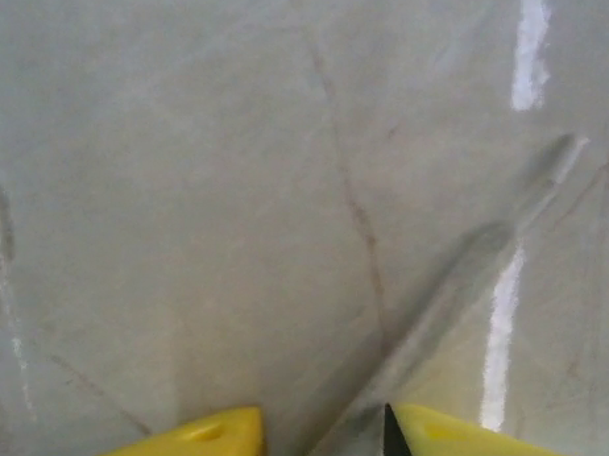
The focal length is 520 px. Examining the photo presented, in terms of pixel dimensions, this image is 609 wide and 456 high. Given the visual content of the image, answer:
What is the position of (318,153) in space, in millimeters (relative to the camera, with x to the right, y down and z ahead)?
(2, -11, 77)

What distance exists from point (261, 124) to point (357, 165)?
0.016 meters

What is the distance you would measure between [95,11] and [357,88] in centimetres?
3.7

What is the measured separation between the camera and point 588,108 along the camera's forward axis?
0.253 ft

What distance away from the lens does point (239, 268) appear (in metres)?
0.082

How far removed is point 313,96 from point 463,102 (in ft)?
0.073

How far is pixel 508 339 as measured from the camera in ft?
0.289

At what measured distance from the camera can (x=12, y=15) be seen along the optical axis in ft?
0.230

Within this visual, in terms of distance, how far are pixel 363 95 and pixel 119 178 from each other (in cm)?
3.8

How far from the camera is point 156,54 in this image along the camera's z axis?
7.2 centimetres

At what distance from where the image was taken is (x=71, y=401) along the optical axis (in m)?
0.088

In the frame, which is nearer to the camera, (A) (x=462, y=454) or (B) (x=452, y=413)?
(A) (x=462, y=454)

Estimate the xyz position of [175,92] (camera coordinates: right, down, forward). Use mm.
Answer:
(-18, -19, 74)

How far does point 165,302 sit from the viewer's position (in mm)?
83

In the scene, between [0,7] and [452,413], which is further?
[452,413]

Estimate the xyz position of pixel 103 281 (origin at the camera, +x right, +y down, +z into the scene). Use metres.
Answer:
(-0.032, 0.008, 0.082)

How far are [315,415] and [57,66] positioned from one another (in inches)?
2.72

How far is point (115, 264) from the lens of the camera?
81mm

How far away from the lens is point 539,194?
0.081 m

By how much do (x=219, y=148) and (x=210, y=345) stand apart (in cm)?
3.3
